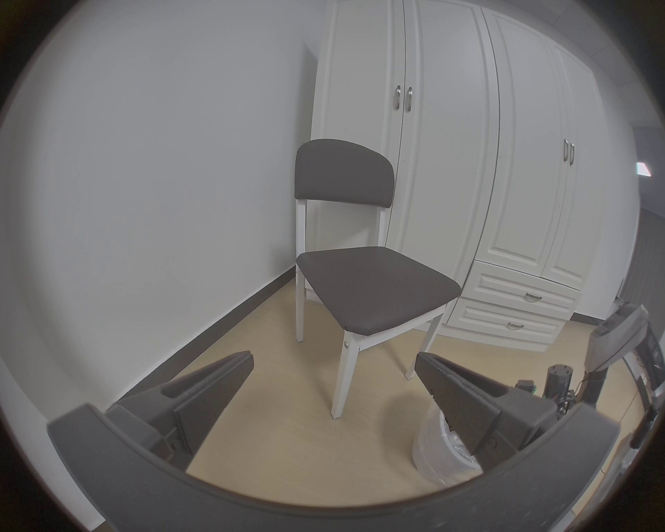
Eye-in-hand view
> In this picture, how far from the camera is the spot at <233, 143>?
57.2 centimetres
> Between the spot at <327, 216> and the spot at <292, 276>, how much farther out is the latter?
45.3 centimetres
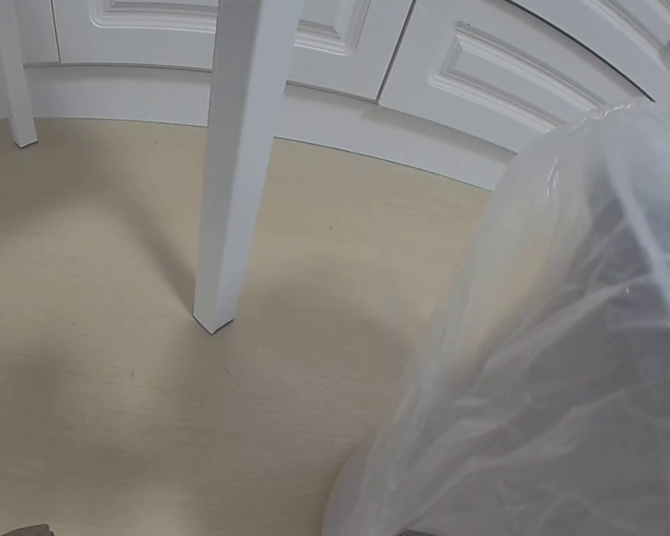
> In this picture, how far from the camera is the spot at <181, 74>?
43.4 centimetres
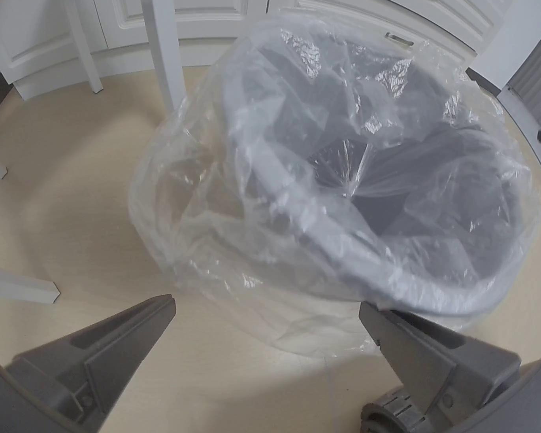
> In this picture, how far from the camera is the spot at <150, 337>?
7.4 centimetres
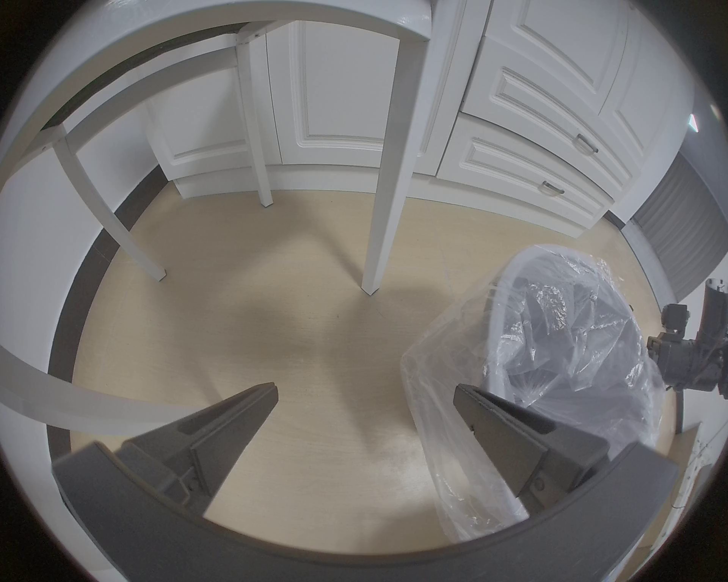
> In this picture, how far from the camera is the spot at <439, 159>?
41.8 centimetres
